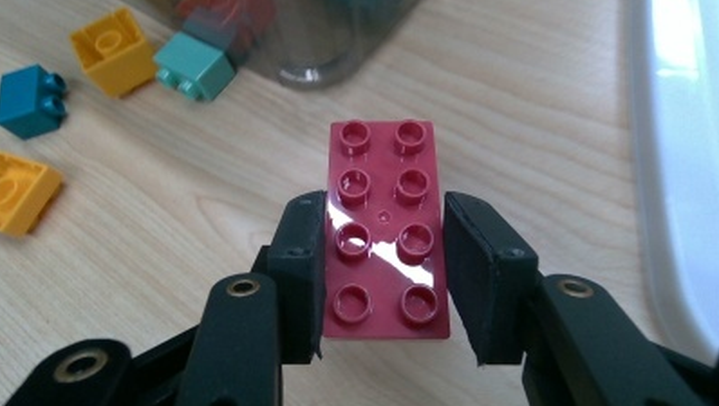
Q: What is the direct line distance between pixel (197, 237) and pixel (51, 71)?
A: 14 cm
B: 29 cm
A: A
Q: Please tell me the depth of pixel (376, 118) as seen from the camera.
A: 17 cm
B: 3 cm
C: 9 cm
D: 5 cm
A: A
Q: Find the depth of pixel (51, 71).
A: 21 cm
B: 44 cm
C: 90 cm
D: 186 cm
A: A
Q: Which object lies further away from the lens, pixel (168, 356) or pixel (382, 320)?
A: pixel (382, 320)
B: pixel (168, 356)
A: A
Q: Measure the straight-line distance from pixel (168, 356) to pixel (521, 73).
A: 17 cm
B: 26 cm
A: A
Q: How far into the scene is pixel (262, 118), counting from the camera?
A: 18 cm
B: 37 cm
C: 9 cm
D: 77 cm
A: A
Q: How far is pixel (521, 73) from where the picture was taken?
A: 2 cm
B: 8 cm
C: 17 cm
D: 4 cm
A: C
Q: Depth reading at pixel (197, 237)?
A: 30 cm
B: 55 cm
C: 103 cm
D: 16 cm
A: D
